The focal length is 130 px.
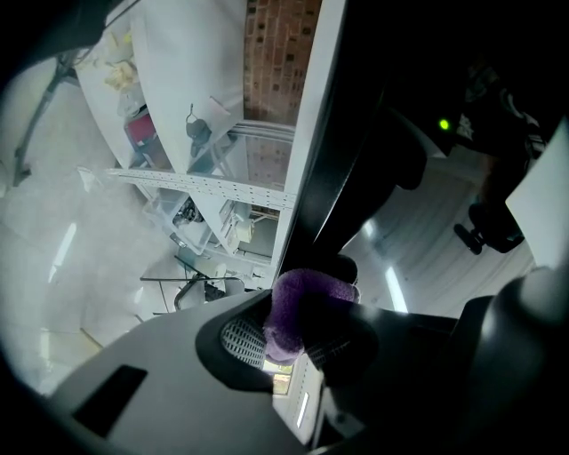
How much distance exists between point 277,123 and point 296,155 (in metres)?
0.684

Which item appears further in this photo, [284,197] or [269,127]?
[269,127]

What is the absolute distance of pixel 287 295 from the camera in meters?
0.091

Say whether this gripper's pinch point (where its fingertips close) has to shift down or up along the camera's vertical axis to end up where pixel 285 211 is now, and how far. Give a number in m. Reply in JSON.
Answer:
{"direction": "up", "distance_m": 0.113}

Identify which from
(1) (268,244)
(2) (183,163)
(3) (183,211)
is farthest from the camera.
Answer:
(1) (268,244)

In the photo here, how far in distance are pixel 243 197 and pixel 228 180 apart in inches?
3.56

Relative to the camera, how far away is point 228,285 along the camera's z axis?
4.014ft

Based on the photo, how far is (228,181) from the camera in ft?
1.479

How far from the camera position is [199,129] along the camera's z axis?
424 millimetres

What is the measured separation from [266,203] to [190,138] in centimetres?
40.4

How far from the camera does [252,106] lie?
2.413ft

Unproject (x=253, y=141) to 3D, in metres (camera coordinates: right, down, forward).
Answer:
(-0.248, -0.694, 0.980)

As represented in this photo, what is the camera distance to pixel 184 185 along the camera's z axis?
1.645ft

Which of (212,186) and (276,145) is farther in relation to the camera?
(276,145)

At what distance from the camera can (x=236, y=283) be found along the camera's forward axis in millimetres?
1223

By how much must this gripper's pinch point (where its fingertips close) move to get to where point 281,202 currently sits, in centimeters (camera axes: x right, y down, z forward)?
(-1.9, -14.5, 38.8)

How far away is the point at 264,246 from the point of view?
1.576m

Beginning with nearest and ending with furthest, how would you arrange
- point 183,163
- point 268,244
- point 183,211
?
point 183,163, point 183,211, point 268,244

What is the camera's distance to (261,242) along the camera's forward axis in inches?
62.80

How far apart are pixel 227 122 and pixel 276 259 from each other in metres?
1.014

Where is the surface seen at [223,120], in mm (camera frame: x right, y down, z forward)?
(-314, -552, 557)

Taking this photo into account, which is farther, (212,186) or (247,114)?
(247,114)

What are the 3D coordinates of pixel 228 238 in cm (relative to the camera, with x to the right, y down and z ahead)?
(-46.4, 10.2, 108.2)

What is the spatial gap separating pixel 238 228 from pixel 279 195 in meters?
0.795

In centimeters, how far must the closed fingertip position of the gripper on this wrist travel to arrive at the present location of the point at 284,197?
39.7

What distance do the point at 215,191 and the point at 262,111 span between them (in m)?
0.717
